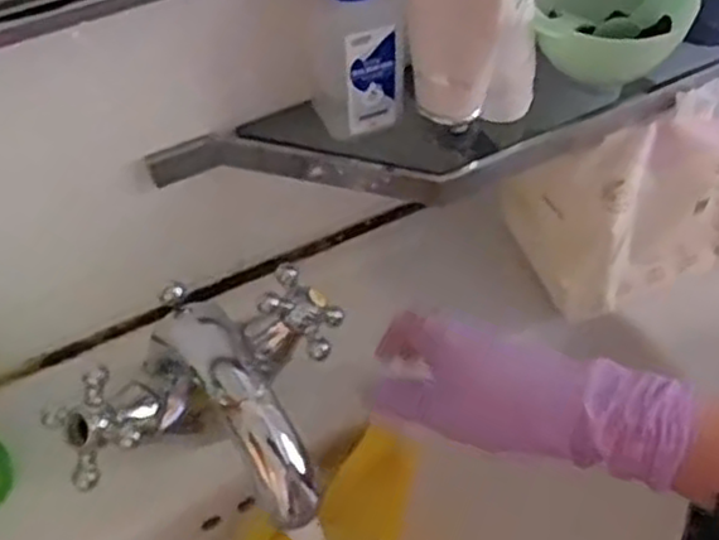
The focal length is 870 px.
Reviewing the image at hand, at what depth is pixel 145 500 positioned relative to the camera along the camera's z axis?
0.551 metres

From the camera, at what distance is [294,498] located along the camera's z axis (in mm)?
424

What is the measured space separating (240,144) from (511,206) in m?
0.201

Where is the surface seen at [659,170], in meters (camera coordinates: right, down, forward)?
(0.201, -0.067, 0.565)

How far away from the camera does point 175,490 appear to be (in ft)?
1.817

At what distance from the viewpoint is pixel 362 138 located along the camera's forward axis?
1.658ft

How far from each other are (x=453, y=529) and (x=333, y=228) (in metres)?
0.235

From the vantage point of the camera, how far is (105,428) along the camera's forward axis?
0.495 m

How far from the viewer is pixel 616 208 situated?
537 millimetres

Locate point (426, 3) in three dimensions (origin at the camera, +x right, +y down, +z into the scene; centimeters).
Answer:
(3.7, -14.3, 44.8)

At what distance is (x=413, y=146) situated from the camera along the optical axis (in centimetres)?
51.5

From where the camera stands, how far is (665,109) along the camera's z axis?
545 millimetres

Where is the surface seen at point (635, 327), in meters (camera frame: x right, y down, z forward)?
(0.195, 0.039, 0.607)

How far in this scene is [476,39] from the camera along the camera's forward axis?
0.456 meters

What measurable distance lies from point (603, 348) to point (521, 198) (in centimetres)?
12.0

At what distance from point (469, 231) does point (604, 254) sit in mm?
124
